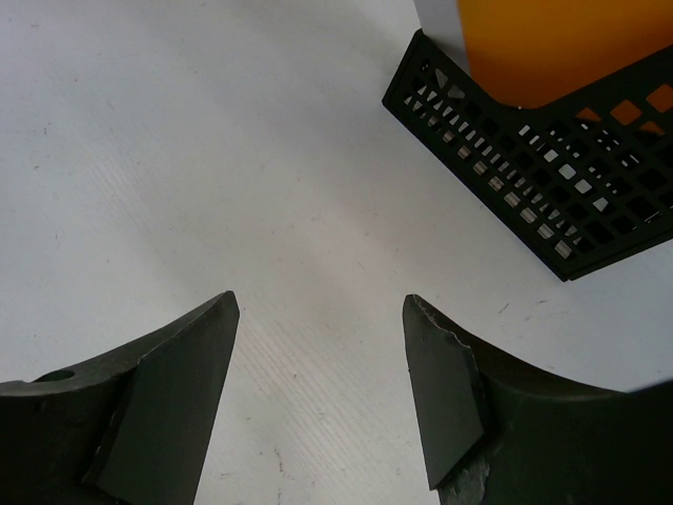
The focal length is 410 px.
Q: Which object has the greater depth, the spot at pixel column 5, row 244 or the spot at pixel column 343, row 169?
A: the spot at pixel column 343, row 169
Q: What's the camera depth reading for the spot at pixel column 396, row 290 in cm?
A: roughly 34.8cm
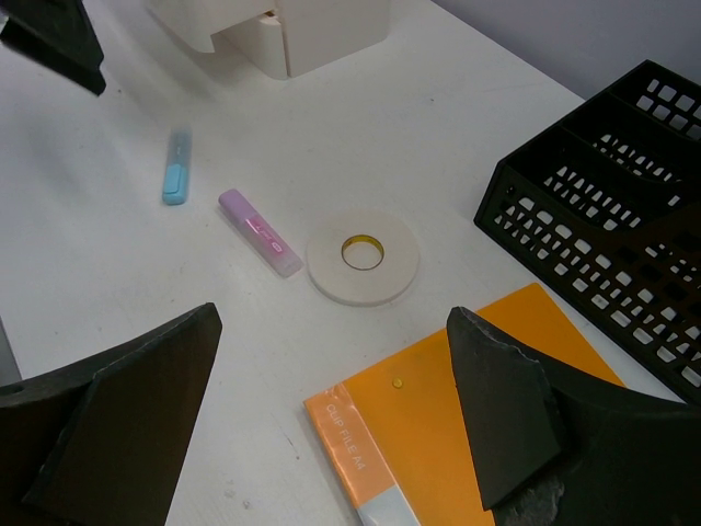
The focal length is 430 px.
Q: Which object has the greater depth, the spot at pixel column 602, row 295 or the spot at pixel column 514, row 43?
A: the spot at pixel column 514, row 43
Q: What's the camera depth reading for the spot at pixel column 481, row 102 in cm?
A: roughly 55.5cm
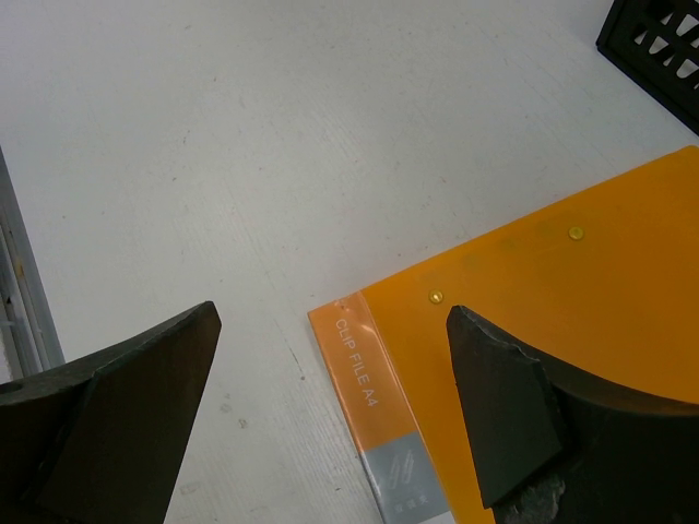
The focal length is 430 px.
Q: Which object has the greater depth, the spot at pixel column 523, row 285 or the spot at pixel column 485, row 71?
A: the spot at pixel column 485, row 71
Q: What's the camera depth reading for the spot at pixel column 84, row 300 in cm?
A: roughly 32.0cm
